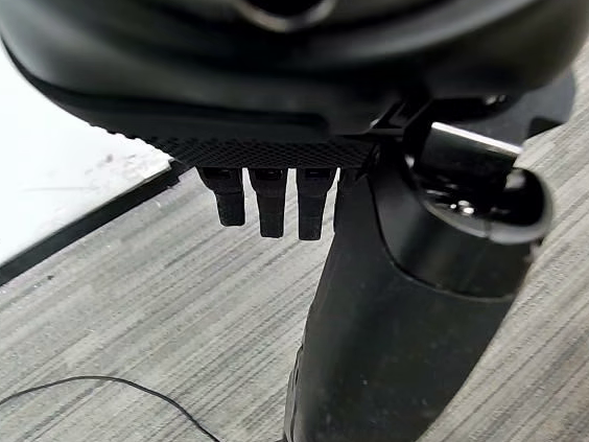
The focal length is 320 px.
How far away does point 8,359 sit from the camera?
2.141ft

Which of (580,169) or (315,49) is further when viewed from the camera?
(580,169)

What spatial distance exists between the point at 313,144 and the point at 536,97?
45mm

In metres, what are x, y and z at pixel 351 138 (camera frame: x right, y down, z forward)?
(0.012, -0.018, 0.069)

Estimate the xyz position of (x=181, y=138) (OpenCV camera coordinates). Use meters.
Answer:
(-0.026, -0.019, 0.072)

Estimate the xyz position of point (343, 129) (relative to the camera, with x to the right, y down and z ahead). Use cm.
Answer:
(0.9, -1.8, 6.1)

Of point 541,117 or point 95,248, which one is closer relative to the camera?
point 541,117

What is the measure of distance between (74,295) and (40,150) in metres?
0.304

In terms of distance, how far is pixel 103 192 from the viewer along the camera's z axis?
72.8 centimetres

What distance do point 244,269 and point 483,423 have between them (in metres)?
0.542

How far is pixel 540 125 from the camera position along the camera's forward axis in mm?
61

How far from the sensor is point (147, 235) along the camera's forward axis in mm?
708

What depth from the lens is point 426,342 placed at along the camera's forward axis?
0.219ft

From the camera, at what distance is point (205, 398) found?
0.616 meters

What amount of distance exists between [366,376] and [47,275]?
0.826 meters

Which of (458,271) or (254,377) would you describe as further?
(254,377)

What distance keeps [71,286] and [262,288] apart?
40.9cm

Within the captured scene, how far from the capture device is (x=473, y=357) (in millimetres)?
68

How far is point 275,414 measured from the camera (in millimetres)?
607

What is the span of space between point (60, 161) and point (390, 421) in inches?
31.63

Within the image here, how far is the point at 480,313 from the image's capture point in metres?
0.062
